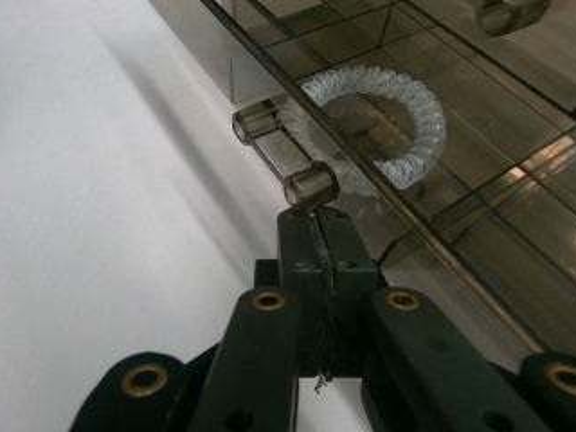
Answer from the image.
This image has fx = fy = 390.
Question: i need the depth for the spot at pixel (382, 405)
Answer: 6.7 centimetres

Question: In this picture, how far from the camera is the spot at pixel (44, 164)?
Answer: 16.0 centimetres

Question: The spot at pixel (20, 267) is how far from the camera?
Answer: 13.7 centimetres

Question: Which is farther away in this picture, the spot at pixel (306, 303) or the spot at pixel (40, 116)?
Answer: the spot at pixel (40, 116)

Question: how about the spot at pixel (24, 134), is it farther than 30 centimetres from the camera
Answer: no

